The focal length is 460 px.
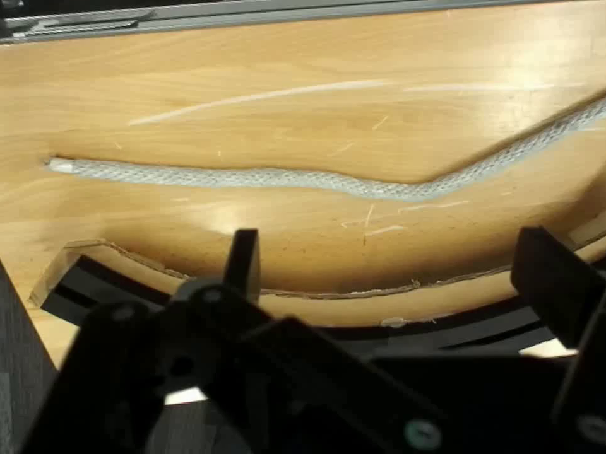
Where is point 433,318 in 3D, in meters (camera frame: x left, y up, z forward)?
(-0.139, -0.098, 0.492)

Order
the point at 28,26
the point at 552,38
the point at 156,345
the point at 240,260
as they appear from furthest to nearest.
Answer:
the point at 552,38, the point at 28,26, the point at 240,260, the point at 156,345

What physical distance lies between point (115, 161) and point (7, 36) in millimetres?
125

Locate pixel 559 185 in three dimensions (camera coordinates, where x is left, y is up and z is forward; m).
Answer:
(-0.268, 0.044, 0.478)

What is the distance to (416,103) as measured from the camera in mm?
426

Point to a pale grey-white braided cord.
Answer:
(286,176)

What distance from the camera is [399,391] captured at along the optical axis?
75mm

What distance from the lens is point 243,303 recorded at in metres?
0.108

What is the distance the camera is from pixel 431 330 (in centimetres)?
49.0

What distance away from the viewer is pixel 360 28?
38.9 cm

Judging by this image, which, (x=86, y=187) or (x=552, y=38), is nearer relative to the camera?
(x=552, y=38)

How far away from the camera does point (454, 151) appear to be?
0.452 metres

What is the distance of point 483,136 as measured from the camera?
44.5 centimetres

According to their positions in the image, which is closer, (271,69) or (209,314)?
(209,314)

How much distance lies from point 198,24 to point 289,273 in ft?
0.870

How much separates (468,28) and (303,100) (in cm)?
15.3

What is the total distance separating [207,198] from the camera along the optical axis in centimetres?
46.2

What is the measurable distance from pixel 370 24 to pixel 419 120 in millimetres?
99
